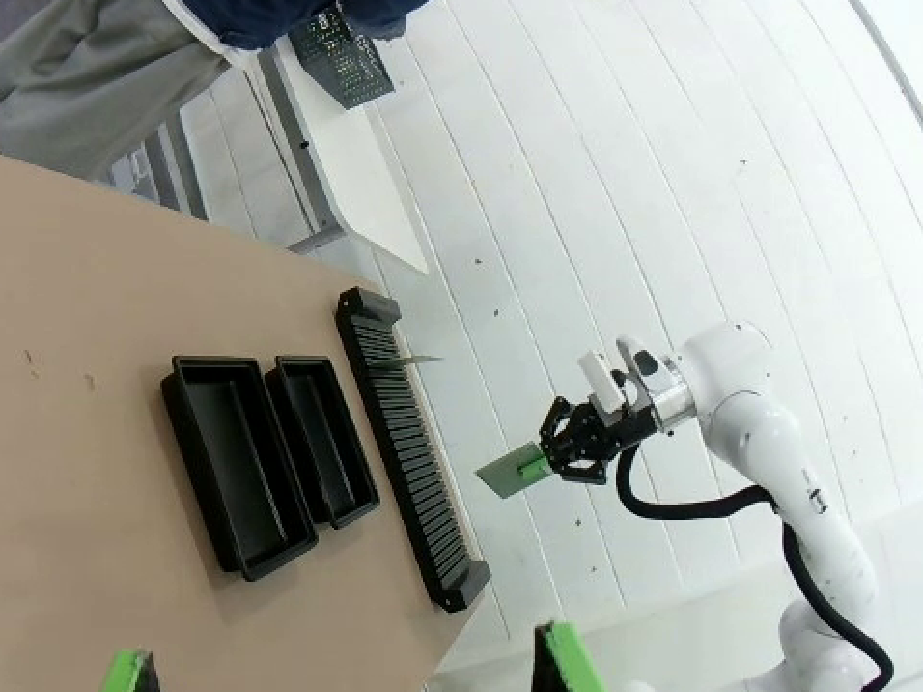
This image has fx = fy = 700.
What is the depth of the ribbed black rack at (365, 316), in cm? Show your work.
Physical size ≈ 47.9 cm
Opposite edges: (357, 288), (466, 605)
Size in pixels = sqrt((466 - 357)^2 + (605 - 288)^2) = 335 px
Depth = focal length * physical size / size in pixels = 700 * 47.9 / 335 = 100.1 cm
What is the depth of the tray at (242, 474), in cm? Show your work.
Physical size ≈ 18.9 cm
Opposite edges: (201, 359), (275, 569)
Size in pixels = sqrt((275 - 201)^2 + (569 - 359)^2) = 223 px
Depth = focal length * physical size / size in pixels = 700 * 18.9 / 223 = 59.3 cm
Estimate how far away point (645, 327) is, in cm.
196.4
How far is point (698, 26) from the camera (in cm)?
180.7
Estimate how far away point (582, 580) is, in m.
2.06
